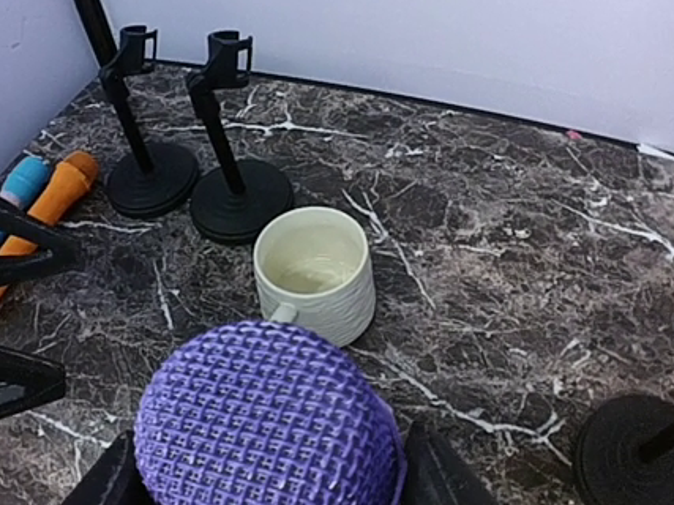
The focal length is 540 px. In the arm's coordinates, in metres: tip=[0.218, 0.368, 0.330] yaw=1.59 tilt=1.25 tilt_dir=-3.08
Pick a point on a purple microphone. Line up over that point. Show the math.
Purple microphone: pixel (270, 460)
Spot straight below the gripper: (277, 459)
Error right in the image ~ 0.002 m
Error up in the image ~ -0.006 m
Image right, in the arm's axes = (cos(yaw), sin(yaw)) = (cos(1.59), sin(1.59)) = (-0.019, 1.000)
Image up, in the arm's axes = (-sin(yaw), cos(yaw)) = (-1.000, -0.019)
Move = error right * image right + error up * image up = 0.002 * (-0.019, 1.000) + (-0.006) * (-1.000, -0.019) = (0.006, 0.002) m
Goal = tip + move = (0.218, 0.368) + (0.006, 0.002) = (0.224, 0.370) m
Distance to move = sqrt(0.006**2 + 0.002**2) = 0.006 m
Already lined up (within 0.02 m)? 0.006 < 0.02, so yes
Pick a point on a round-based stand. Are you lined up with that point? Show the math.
Round-based stand: pixel (632, 494)
Spot straight below the gripper: (277, 459)
Error right in the image ~ 0.223 m
Error up in the image ~ 0.021 m, after correcting for the viewing angle (in raw pixels, the point is below the landing spot)
Image right, in the arm's axes = (cos(yaw), sin(yaw)) = (cos(1.59), sin(1.59)) = (-0.019, 1.000)
Image up, in the arm's axes = (-sin(yaw), cos(yaw)) = (-1.000, -0.019)
Move = error right * image right + error up * image up = 0.223 * (-0.019, 1.000) + 0.021 * (-1.000, -0.019) = (-0.025, 0.223) m
Goal = tip + move = (0.218, 0.368) + (-0.025, 0.223) = (0.193, 0.591) m
Distance to move = sqrt((-0.025)**2 + 0.223**2) = 0.224 m
Lined up (within 0.02 m)? 0.224 >= 0.02, so no
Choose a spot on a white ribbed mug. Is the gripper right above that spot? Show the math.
White ribbed mug: pixel (310, 254)
Spot straight below the gripper: (277, 459)
Error right in the image ~ -0.008 m, after correcting for the viewing angle (in raw pixels, the point is right of the landing spot)
Error up in the image ~ 0.260 m
Image right, in the arm's axes = (cos(yaw), sin(yaw)) = (cos(1.59), sin(1.59)) = (-0.019, 1.000)
Image up, in the arm's axes = (-sin(yaw), cos(yaw)) = (-1.000, -0.019)
Move = error right * image right + error up * image up = -0.008 * (-0.019, 1.000) + 0.260 * (-1.000, -0.019) = (-0.260, -0.013) m
Goal = tip + move = (0.218, 0.368) + (-0.260, -0.013) = (-0.042, 0.355) m
Distance to move = sqrt((-0.260)**2 + (-0.013)**2) = 0.260 m
Lined up (within 0.02 m)? 0.260 >= 0.02, so no
